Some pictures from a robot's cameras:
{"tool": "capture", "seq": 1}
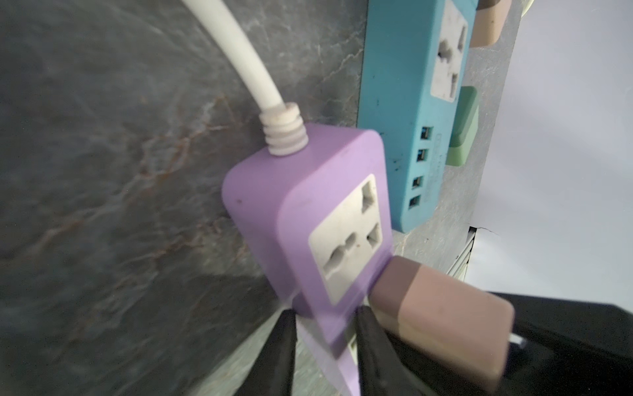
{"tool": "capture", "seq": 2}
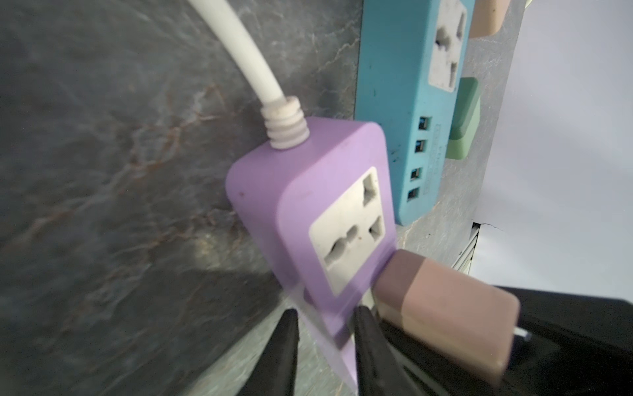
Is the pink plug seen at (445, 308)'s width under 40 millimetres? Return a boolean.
True
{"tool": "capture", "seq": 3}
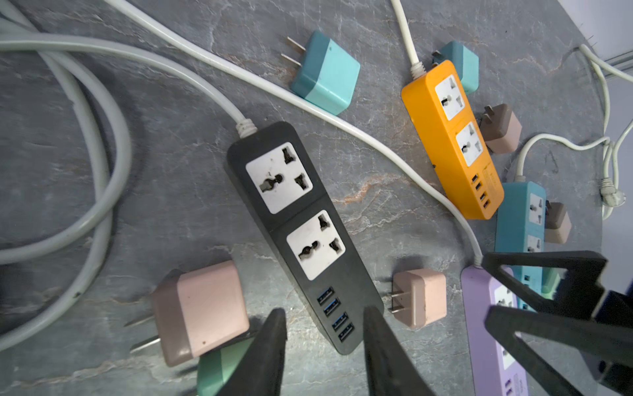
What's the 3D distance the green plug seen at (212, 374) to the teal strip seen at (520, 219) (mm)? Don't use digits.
Three hundred fifty-one millimetres
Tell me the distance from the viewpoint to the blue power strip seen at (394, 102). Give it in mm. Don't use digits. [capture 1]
Ninety-eight millimetres
